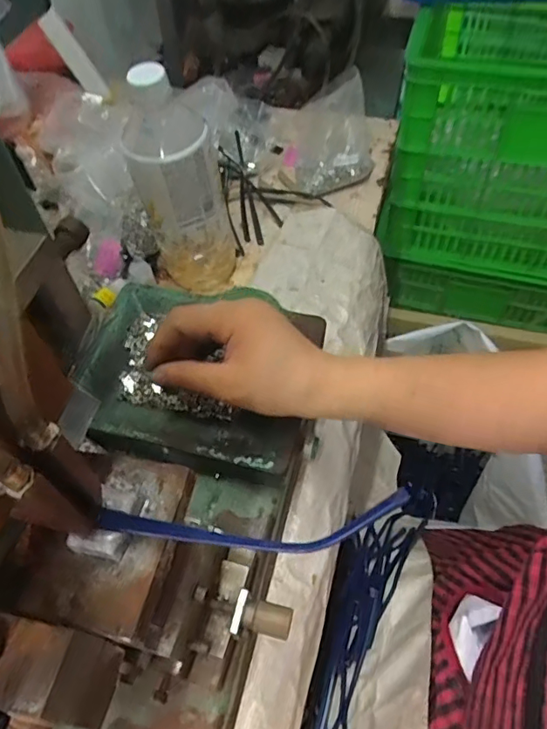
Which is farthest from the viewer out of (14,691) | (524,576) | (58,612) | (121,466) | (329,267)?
(329,267)

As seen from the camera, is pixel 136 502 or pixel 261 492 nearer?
pixel 136 502

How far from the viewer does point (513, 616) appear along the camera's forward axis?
30.4 cm

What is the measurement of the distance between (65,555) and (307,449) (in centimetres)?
25.4

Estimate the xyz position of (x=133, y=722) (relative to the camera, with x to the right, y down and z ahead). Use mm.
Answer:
(-90, 230, 331)

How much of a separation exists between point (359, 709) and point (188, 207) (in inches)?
20.11

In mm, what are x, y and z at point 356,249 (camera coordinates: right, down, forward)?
(120, -166, 741)

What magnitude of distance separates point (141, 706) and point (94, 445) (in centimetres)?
18.9

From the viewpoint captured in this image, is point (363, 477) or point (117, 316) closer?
point (117, 316)

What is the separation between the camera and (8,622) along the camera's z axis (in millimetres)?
213

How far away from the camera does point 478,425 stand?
0.378 m

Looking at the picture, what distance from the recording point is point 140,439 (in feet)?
1.353

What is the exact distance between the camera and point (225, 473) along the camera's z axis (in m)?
0.420

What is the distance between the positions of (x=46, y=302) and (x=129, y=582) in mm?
127

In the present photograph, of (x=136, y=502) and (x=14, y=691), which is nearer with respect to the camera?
(x=14, y=691)

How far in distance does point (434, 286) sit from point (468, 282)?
0.171 meters

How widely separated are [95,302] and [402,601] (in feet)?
1.559

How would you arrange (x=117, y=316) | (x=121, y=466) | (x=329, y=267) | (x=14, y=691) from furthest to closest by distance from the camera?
(x=329, y=267) → (x=117, y=316) → (x=121, y=466) → (x=14, y=691)

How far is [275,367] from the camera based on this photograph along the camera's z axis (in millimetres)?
343

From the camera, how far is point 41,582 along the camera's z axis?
0.233m

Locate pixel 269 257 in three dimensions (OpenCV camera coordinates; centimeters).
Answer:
(-0.6, -15.1, 72.1)

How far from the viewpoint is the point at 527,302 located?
2.398 meters

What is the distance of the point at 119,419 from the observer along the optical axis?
432 millimetres
